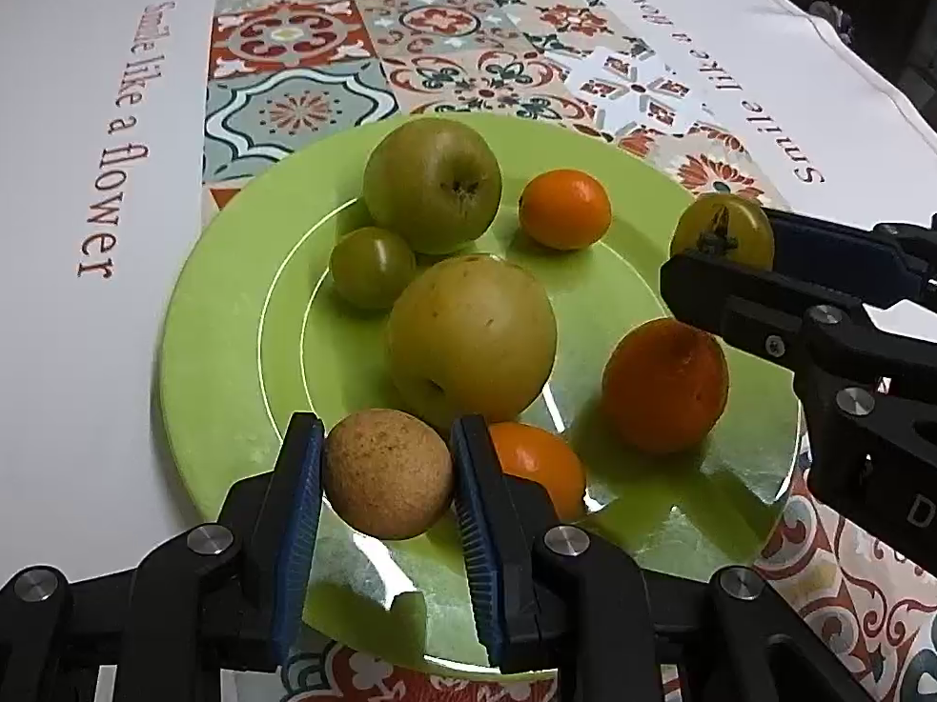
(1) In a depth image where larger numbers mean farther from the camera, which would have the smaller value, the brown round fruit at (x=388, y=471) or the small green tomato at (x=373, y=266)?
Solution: the brown round fruit
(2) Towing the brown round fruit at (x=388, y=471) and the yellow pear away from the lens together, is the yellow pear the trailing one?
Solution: no
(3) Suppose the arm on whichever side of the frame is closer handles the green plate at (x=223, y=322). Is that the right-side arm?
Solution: no
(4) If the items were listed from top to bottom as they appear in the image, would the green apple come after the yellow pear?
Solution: no
